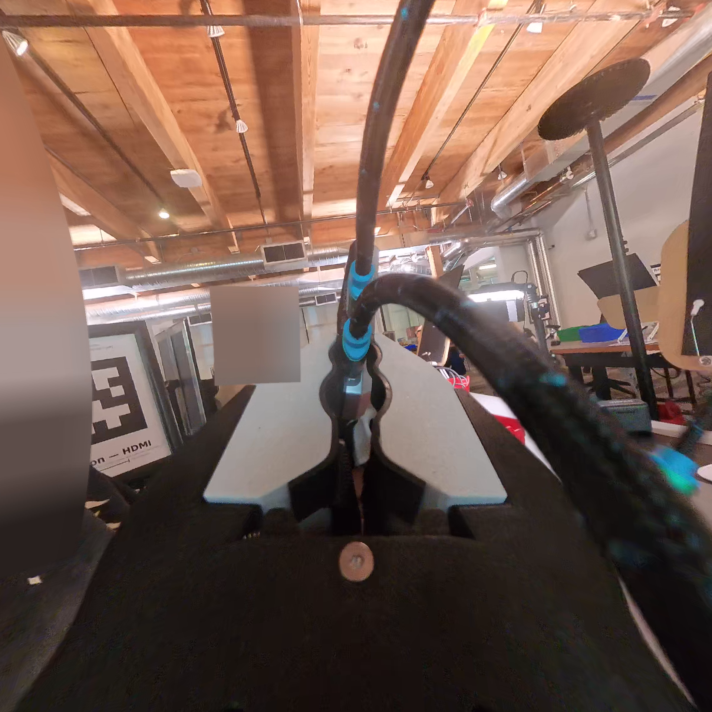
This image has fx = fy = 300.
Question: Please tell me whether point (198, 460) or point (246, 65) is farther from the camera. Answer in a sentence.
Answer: Of point (198, 460) and point (246, 65), the one sitting further away is point (246, 65).

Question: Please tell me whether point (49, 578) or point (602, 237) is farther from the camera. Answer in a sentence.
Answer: Of point (49, 578) and point (602, 237), the one sitting further away is point (602, 237).

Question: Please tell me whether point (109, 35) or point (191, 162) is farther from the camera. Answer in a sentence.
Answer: Of point (109, 35) and point (191, 162), the one sitting further away is point (191, 162).

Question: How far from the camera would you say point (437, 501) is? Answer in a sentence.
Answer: Point (437, 501) appears at a camera distance of 0.2 feet.

